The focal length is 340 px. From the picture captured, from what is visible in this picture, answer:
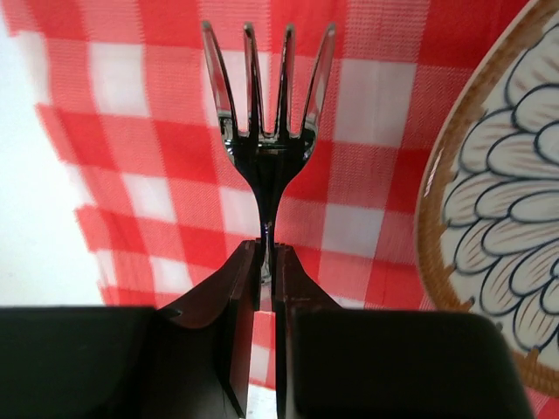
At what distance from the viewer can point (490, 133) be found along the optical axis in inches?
4.42

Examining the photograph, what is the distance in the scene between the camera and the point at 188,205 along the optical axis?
0.186 metres

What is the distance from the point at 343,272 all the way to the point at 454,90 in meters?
0.104

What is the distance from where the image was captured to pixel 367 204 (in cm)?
15.8

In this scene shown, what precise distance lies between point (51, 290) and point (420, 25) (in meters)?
0.317

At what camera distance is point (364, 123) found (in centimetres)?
13.7

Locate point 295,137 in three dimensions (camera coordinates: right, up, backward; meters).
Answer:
(0.005, 0.025, -0.116)

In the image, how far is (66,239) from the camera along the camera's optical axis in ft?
0.771

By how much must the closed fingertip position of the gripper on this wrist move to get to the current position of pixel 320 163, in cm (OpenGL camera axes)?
(2.4, 3.8, -0.2)

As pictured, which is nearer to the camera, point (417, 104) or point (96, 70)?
point (417, 104)

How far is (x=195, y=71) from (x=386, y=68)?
0.251 feet

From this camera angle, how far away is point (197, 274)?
0.220 meters

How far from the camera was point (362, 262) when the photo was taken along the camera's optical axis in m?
0.179

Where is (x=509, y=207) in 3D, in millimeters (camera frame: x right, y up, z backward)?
(91, 2, -134)

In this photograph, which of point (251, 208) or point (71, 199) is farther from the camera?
point (71, 199)

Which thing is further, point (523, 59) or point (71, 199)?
point (71, 199)

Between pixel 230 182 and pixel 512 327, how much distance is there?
0.477 feet

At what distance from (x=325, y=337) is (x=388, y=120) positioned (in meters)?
0.118

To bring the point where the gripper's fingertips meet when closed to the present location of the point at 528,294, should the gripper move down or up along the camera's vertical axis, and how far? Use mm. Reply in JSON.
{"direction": "down", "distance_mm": 20}

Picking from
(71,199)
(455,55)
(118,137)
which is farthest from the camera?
(71,199)

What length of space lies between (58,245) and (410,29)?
254 mm

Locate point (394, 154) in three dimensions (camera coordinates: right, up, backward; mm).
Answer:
(47, 24, -140)

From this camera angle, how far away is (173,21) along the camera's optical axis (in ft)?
0.438

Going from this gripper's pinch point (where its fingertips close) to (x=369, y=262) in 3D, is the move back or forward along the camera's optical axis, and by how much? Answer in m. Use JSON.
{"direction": "forward", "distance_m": 0.028}

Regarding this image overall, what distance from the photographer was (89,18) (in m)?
0.141

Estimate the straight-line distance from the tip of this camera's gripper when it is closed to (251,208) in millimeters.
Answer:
34

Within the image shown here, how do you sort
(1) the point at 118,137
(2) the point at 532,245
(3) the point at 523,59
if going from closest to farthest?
(3) the point at 523,59 → (2) the point at 532,245 → (1) the point at 118,137
